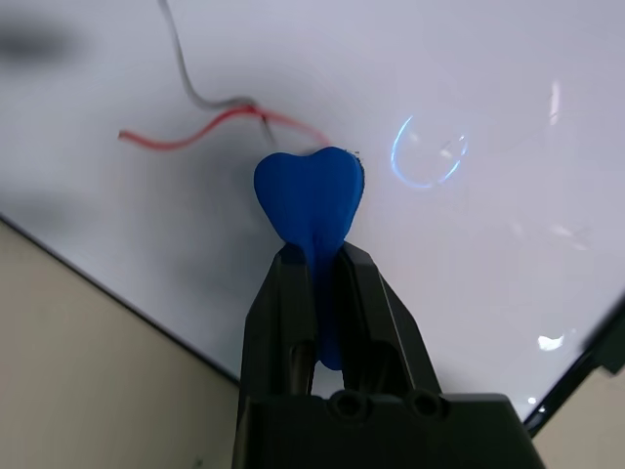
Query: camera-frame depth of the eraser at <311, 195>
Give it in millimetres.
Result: 124 mm
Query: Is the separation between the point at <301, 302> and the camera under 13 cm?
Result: yep
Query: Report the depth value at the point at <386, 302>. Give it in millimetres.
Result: 99 mm
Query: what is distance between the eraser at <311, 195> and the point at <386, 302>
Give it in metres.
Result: 0.04 m
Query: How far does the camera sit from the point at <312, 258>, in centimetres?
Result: 12 cm
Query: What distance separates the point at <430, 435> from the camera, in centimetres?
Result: 6 cm
